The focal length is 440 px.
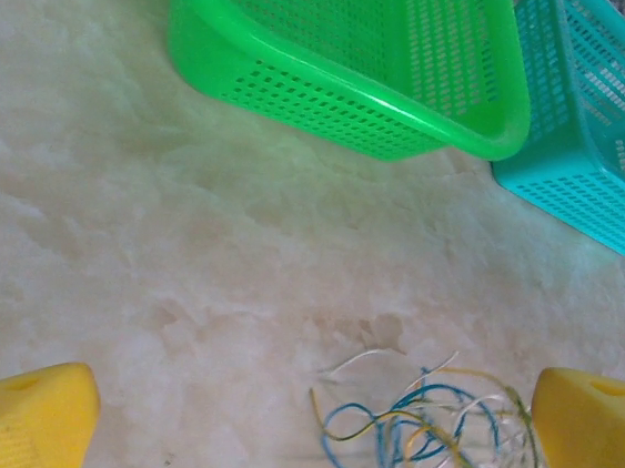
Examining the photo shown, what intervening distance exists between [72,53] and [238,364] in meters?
0.19

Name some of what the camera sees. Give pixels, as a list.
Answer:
- wires (430, 429)

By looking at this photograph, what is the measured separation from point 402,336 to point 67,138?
0.24 metres

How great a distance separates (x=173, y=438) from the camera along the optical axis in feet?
0.69

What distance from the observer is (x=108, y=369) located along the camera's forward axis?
201mm

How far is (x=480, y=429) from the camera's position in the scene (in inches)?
12.86

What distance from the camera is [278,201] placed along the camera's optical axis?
0.924ft

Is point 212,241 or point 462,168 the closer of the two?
point 212,241

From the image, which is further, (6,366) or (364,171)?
(364,171)

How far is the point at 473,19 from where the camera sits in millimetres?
341

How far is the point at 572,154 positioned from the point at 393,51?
0.17 meters

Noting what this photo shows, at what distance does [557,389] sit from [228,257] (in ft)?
0.63

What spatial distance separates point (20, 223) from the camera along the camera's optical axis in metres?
0.20

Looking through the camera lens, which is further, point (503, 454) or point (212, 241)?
point (503, 454)

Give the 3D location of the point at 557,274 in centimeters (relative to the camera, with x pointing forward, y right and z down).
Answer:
(45.6, 25.7, 4.2)

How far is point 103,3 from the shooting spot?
0.25 meters

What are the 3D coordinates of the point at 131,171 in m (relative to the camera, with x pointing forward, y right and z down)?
(0.234, -0.097, -0.034)

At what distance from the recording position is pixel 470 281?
0.37 m
